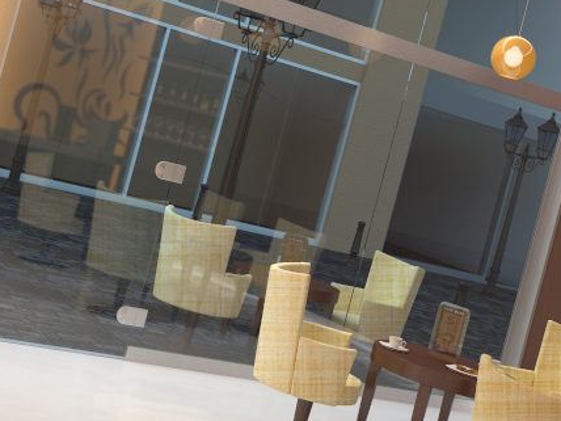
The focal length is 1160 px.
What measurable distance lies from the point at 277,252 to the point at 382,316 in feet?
3.49

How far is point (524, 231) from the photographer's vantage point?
30.5 feet

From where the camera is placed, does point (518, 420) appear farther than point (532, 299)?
No

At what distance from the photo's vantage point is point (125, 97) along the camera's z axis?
24.8ft

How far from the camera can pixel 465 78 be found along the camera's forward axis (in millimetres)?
8776

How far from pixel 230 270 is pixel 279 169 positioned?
79 centimetres

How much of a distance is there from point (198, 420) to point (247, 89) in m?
2.34

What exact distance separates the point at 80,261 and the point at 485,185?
3.28 meters

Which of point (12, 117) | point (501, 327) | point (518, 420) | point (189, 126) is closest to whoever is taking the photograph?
point (518, 420)

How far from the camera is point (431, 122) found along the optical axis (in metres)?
8.71

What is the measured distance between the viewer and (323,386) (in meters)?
6.43

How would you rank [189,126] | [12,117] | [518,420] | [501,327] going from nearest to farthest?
[518,420] < [12,117] < [189,126] < [501,327]

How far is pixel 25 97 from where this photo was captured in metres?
7.25

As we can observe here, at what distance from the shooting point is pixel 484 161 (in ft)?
29.5

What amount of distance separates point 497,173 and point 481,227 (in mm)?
437

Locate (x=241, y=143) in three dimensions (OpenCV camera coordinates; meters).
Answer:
(-0.27, -0.46, 8.01)

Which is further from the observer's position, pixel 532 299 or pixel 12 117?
pixel 532 299

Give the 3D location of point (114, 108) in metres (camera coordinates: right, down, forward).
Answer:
(-1.08, -0.67, 7.54)

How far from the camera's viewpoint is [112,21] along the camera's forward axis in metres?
7.43

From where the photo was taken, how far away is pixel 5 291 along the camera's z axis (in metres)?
7.42

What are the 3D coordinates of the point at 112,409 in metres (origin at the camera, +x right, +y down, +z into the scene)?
(-0.94, 1.10, 6.55)

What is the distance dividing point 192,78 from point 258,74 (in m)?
0.50

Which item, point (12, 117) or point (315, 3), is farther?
point (315, 3)
